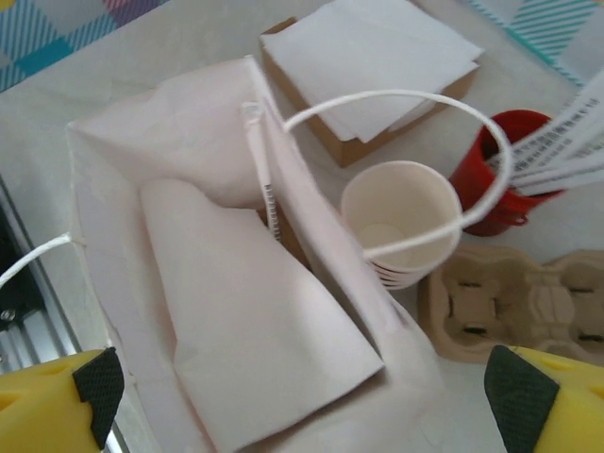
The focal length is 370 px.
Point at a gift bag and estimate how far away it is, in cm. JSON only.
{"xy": [344, 379], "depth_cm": 25.1}
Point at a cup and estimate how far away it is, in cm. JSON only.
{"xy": [397, 200], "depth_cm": 32.5}
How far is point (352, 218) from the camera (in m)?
0.322
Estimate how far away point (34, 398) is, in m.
0.067
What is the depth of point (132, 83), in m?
0.554
